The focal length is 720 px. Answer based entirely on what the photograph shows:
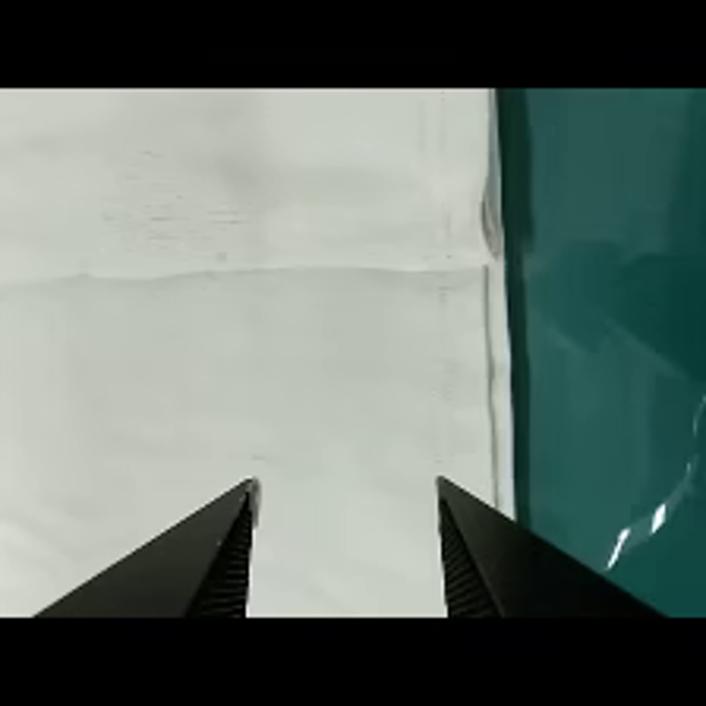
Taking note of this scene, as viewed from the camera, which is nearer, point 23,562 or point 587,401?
point 587,401

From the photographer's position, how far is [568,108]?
0.23m

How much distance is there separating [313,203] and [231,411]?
0.337 ft

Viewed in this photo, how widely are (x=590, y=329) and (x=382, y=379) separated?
79 mm

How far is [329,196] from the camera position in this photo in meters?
0.27

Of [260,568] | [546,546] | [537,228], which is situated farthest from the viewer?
[260,568]

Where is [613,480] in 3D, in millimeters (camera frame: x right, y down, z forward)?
(110, 32, 258)

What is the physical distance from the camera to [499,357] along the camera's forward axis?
0.26 metres

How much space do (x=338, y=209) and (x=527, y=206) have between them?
0.07m

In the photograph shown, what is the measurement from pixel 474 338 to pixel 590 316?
0.133ft

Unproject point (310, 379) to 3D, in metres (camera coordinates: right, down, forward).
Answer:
(0.002, -0.005, 0.300)

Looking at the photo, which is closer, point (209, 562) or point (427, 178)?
point (209, 562)

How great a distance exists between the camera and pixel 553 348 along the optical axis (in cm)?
25.3

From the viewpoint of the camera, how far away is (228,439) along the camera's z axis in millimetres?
332

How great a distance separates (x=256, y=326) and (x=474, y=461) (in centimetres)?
10.5

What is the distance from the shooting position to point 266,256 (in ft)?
0.95

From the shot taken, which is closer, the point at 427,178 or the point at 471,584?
the point at 471,584

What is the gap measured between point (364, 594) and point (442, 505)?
0.19 metres

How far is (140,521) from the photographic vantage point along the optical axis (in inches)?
14.92

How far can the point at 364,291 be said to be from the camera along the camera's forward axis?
10.83 inches

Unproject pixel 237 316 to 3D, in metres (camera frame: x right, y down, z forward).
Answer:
(-0.029, -0.032, 0.307)

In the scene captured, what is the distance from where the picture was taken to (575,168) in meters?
0.23

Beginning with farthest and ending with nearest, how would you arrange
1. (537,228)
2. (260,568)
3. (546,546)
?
1. (260,568)
2. (537,228)
3. (546,546)
